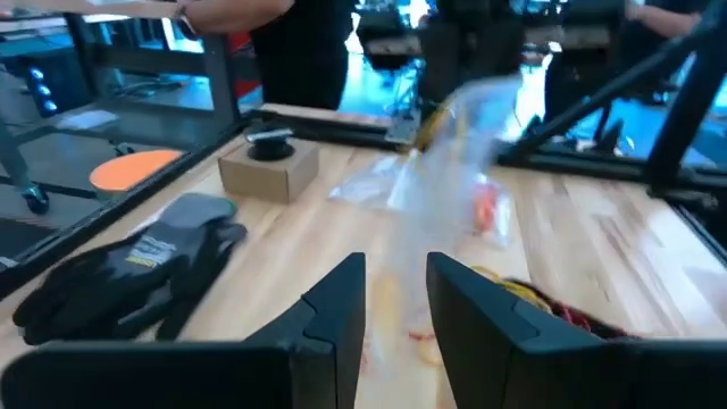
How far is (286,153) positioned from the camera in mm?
510

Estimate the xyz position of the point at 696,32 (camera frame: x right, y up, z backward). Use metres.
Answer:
(0.437, 0.231, -0.482)

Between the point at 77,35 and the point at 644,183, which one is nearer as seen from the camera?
the point at 644,183

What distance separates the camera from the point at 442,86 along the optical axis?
0.838ft

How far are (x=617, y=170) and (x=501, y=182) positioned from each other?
0.650 ft

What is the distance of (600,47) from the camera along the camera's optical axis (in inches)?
9.66

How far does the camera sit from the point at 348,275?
86 millimetres

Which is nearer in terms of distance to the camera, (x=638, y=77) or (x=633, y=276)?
(x=633, y=276)

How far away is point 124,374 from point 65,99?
12.850 ft

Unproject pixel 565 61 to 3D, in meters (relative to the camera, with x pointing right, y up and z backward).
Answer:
(0.143, 0.104, -0.262)

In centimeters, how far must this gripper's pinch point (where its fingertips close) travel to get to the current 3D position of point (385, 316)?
25.0

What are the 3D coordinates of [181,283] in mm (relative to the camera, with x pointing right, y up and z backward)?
(-176, -72, -348)

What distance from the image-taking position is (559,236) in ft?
1.524

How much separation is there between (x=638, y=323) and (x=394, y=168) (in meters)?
0.376

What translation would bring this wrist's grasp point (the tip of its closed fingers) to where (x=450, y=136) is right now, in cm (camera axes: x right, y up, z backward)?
(4.6, 6.6, -13.7)

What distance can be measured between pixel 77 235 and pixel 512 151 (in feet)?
2.044

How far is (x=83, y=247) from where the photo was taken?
1.331 ft

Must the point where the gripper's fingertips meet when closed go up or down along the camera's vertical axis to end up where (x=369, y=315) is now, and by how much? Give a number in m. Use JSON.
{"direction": "down", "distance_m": 0.082}

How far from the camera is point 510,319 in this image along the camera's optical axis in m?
0.065

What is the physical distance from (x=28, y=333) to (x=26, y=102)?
12.828 feet

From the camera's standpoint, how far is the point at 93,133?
70.46 inches

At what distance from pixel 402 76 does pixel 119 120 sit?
2117 mm

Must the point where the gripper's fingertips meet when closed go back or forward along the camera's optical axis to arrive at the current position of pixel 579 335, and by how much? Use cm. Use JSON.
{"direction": "back", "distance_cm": 4.9}

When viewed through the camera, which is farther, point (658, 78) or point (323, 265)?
point (658, 78)

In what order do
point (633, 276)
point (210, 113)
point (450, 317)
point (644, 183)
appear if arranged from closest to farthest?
point (450, 317) < point (633, 276) < point (644, 183) < point (210, 113)

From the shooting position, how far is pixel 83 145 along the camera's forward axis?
2.592 meters

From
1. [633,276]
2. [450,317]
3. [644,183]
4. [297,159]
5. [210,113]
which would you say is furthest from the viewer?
[210,113]
